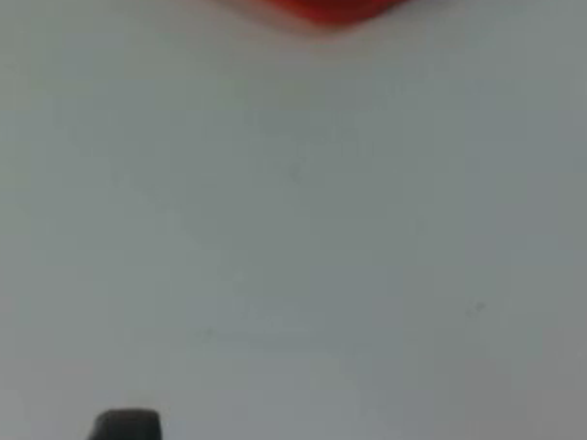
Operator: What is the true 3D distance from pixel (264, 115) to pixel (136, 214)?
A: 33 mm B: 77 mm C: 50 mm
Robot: B: 77 mm
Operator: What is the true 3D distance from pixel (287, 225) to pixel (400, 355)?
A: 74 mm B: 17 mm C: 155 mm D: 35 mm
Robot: A: 74 mm
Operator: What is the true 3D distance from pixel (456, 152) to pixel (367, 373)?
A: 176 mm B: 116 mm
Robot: B: 116 mm
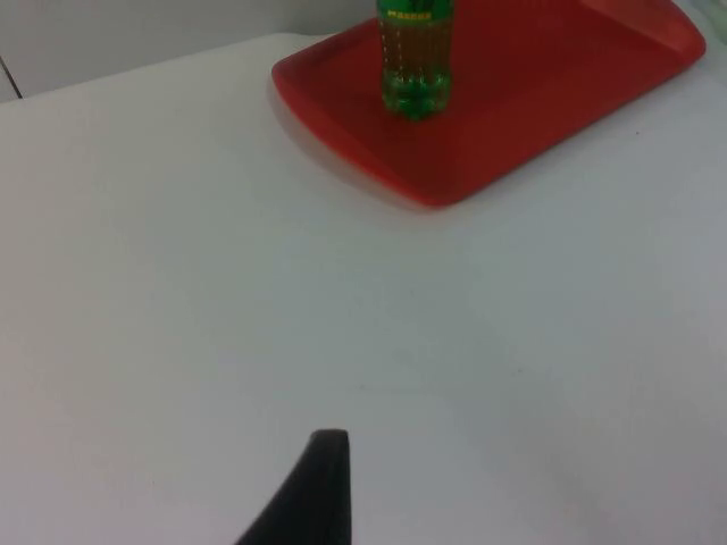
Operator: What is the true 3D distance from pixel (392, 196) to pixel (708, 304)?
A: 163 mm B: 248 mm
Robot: B: 248 mm
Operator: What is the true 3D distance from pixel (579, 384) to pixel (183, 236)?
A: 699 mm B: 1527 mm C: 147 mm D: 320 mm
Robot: D: 320 mm
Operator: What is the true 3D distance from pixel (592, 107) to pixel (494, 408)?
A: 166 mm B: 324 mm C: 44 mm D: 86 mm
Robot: B: 324 mm
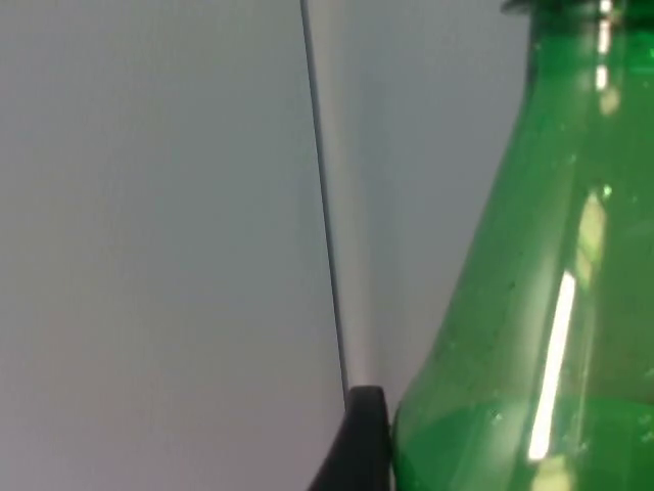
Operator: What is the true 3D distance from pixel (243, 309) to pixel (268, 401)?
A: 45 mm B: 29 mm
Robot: A: 45 mm
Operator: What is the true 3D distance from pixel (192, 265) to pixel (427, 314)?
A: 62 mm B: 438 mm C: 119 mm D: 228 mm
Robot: C: 119 mm
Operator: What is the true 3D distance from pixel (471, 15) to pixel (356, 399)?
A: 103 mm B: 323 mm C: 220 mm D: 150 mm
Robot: C: 220 mm
